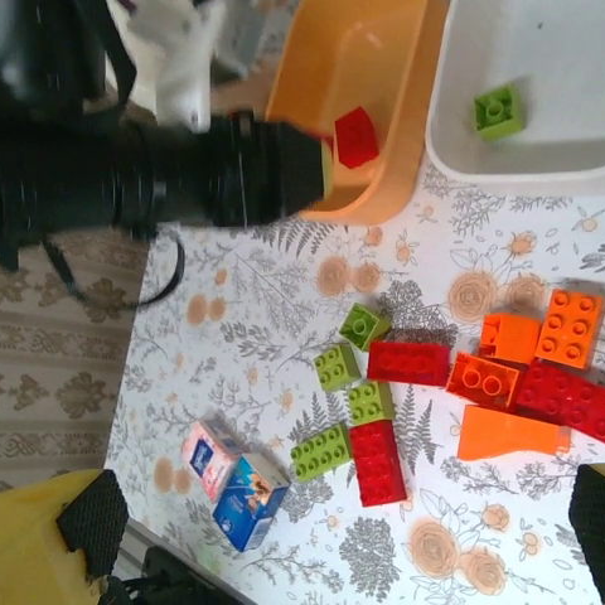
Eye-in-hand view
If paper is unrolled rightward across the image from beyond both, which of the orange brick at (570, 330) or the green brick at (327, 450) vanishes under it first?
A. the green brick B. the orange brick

A.

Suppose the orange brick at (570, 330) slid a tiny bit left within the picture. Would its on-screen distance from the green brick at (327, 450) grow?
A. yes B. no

B.

